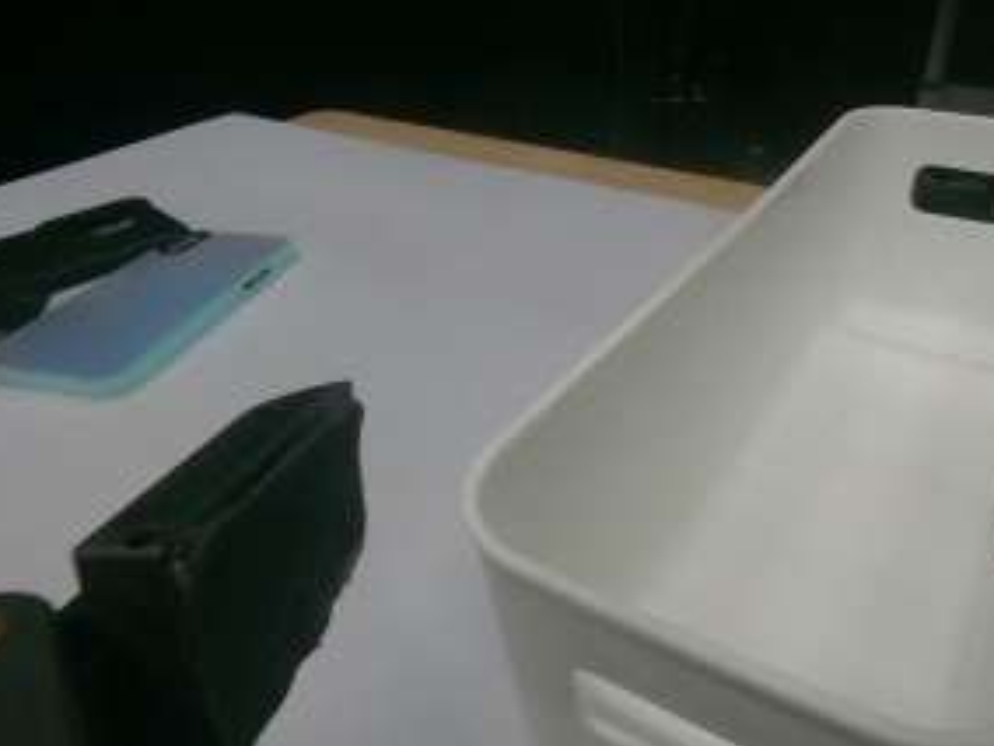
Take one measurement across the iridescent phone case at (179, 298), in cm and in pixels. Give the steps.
Physical span ≈ 14.6 cm
Edges: (20, 388), (289, 238)
Apparent span = √((289 - 20)² + (388 - 238)²) = 308 px
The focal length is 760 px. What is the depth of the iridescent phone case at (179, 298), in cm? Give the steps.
Depth = focal length × physical span / apparent span = 760 × 14.6 / 308 = 36.0 cm
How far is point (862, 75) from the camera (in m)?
1.60
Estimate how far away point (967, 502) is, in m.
0.26
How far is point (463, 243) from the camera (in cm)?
43.7
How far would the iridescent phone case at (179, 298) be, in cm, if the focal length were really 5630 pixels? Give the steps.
Depth = focal length × physical span / apparent span = 5630 × 14.6 / 308 = 266.9 cm
